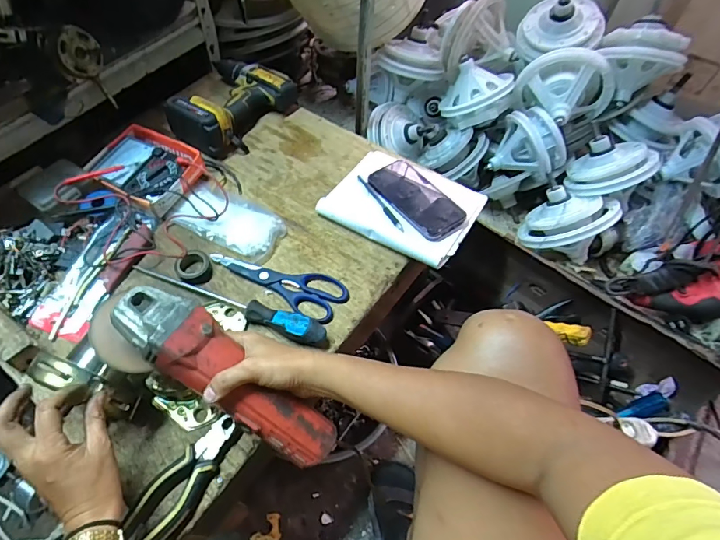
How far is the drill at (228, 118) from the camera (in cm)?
81.7
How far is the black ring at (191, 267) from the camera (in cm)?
63.5
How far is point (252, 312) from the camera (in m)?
0.583
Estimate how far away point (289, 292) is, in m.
0.628
